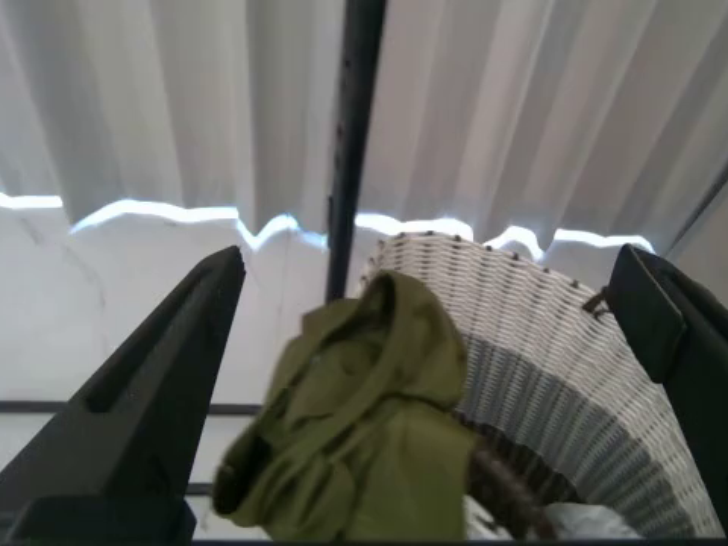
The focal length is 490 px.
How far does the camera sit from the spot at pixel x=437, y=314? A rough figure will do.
36 cm.

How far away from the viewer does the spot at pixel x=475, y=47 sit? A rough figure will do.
102 cm.

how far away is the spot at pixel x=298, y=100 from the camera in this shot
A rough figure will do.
106 cm.

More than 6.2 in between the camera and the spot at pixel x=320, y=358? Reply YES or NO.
YES.

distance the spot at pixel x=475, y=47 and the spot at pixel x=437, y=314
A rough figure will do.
86 cm.

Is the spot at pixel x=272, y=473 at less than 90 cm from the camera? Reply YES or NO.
YES.

